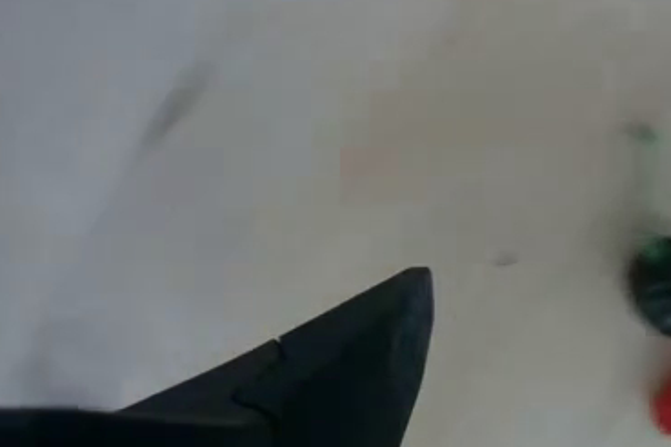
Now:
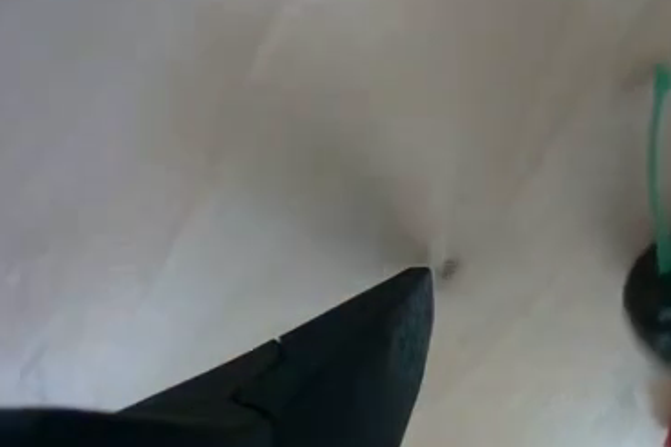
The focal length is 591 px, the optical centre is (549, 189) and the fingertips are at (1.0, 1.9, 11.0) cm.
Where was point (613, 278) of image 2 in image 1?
[612, 274]
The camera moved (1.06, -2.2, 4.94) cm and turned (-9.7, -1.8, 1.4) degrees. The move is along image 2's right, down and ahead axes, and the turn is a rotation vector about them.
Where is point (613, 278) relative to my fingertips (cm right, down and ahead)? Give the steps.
Match in image 1: (612, 274)
Lens distortion: small
Without the rotation = (612, 274) rotated by (9.7, 1.8, -1.4) degrees = (631, 172)
Shift in y = 172 − 278 = -106 px
Pixels from centre = 172 − 189 = -17 px
Depth = (focal length × move down − pixels from centre × move ahead) ÷ shift = (591 × (-2.2) − (-17) × 4.94) ÷ (-106) = (-1300.2 − (-83.98)) ÷ (-106) = -1216.22 ÷ (-106) = 11.5 cm
Right of the camera = (x − centre x) × depth ÷ focal length = (613 − 549) × 11.5 ÷ 591 = 1.2 cm
Down from the camera = (y − centre y) × depth ÷ focal length = (278 − 189) × 11.5 ÷ 591 = 1.7 cm
From the fingertips = (right, down, depth) − fingertips = (1.2, 1.7, 11.5) − (1.0, 1.9, 11.0) = (0.2, -0.2, 0.5) cm
Between the fingers? maybe
